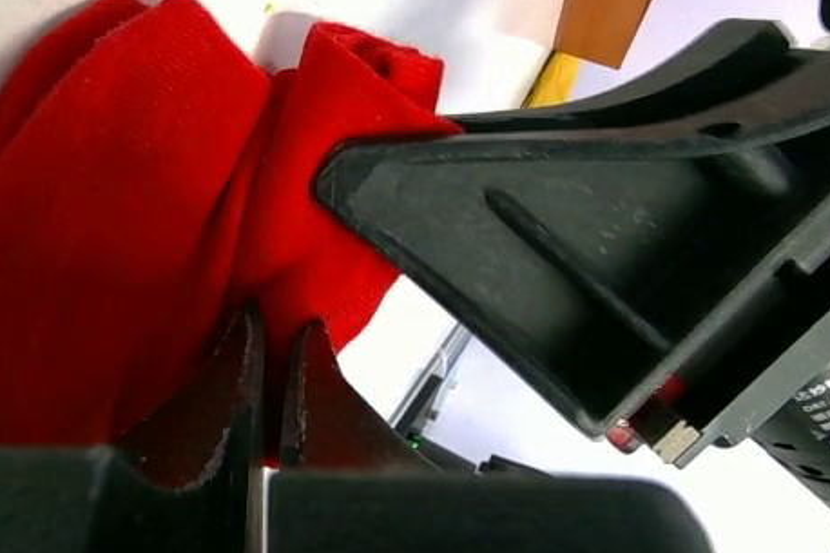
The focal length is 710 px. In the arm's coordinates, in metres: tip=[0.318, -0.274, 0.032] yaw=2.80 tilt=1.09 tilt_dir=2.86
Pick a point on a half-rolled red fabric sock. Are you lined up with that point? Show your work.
Half-rolled red fabric sock: pixel (133, 202)
Spot straight below the gripper: (194, 287)
Offset right in the image ~ -0.019 m
Offset up in the image ~ 0.046 m
Image right, in the arm's axes = (cos(yaw), sin(yaw)) = (cos(2.80), sin(2.80)) = (-0.942, 0.335)
Image up, in the arm's axes = (-sin(yaw), cos(yaw)) = (-0.335, -0.942)
Move = offset right * image right + offset up * image up = -0.019 * (-0.942, 0.335) + 0.046 * (-0.335, -0.942) = (0.002, -0.050) m
Target = tip + move = (0.318, -0.274) + (0.002, -0.050) = (0.320, -0.324) m
Distance to move = sqrt(0.002**2 + (-0.050)**2) = 0.050 m
Lined up (within 0.02 m)? 0.050 >= 0.02, so no
